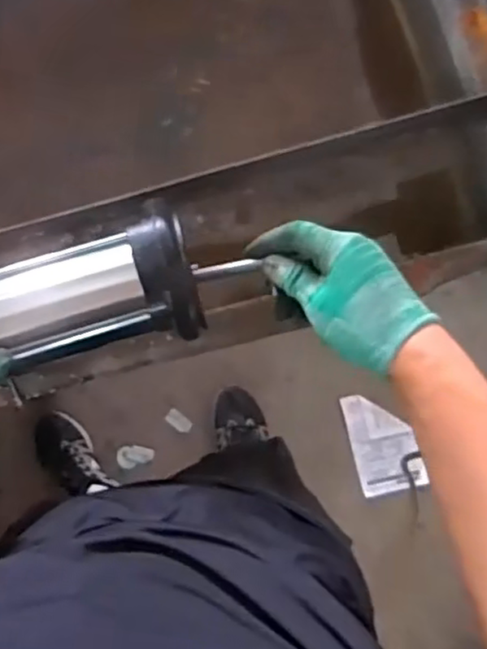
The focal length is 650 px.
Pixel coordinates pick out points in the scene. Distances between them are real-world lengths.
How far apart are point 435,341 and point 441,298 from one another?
910 mm

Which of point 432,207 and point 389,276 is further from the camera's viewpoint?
point 432,207

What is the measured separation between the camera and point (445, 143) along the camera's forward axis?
628 mm

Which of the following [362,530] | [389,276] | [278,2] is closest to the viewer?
[389,276]

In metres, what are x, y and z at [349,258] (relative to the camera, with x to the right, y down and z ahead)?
(0.073, -0.050, 0.480)

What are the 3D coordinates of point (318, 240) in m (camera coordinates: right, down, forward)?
(0.053, -0.064, 0.490)

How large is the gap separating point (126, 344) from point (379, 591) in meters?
0.960

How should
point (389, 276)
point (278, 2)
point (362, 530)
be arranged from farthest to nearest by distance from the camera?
1. point (362, 530)
2. point (278, 2)
3. point (389, 276)

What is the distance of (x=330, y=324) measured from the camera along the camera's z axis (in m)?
0.475

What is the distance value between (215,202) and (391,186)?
31.3cm

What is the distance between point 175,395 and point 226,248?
80.5cm

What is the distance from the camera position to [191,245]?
613 millimetres

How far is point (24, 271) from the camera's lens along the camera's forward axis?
541mm

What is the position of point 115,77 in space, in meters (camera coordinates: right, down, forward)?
(-0.161, -0.310, 0.776)

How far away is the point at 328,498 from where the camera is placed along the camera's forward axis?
54.31 inches

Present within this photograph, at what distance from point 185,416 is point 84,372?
77.9 cm

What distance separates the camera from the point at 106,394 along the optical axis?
1383 millimetres

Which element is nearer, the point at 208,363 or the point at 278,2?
the point at 278,2

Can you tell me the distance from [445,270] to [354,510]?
865mm

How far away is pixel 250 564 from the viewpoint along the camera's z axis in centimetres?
41.9

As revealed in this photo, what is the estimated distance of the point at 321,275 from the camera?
50.0 centimetres

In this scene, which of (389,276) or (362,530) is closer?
(389,276)

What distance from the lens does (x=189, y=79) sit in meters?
0.798
